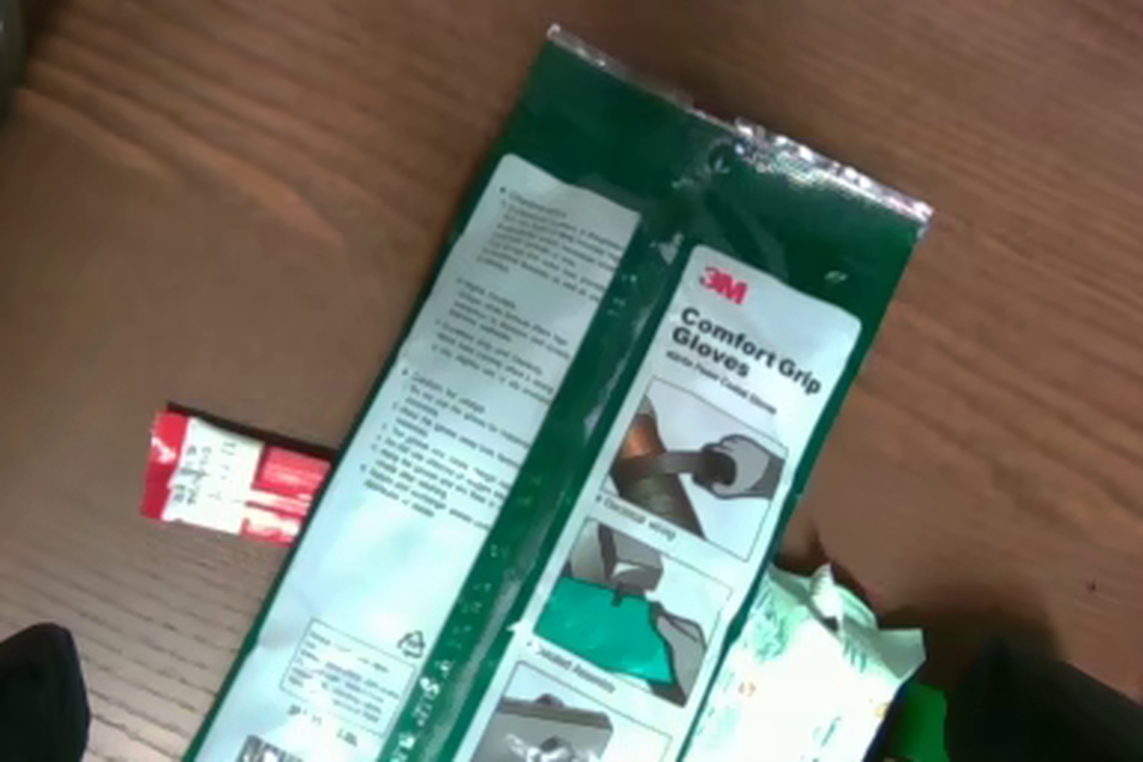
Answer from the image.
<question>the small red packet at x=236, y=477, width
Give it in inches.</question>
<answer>1.3 in.</answer>
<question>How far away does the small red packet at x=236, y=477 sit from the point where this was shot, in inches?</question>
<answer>11.9 in.</answer>
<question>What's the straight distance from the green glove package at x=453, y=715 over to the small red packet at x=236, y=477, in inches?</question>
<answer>3.9 in.</answer>
